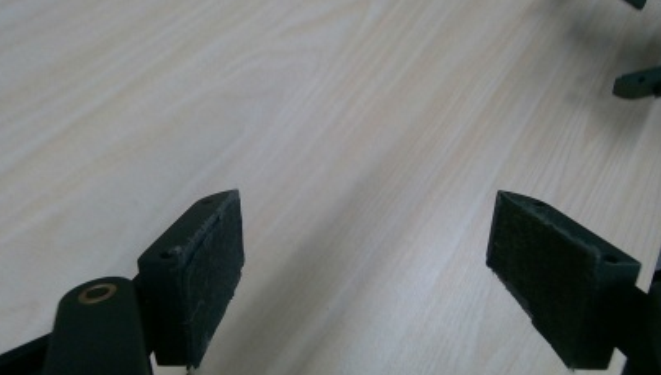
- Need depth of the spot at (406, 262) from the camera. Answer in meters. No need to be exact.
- 0.17 meters
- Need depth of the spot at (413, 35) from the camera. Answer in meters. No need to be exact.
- 0.23 meters
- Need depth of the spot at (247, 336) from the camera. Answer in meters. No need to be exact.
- 0.15 meters
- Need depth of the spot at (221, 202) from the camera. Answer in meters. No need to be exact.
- 0.08 meters
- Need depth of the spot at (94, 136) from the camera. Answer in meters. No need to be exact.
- 0.17 meters
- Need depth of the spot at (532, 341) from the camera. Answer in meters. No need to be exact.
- 0.17 meters
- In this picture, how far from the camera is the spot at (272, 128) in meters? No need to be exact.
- 0.19 meters
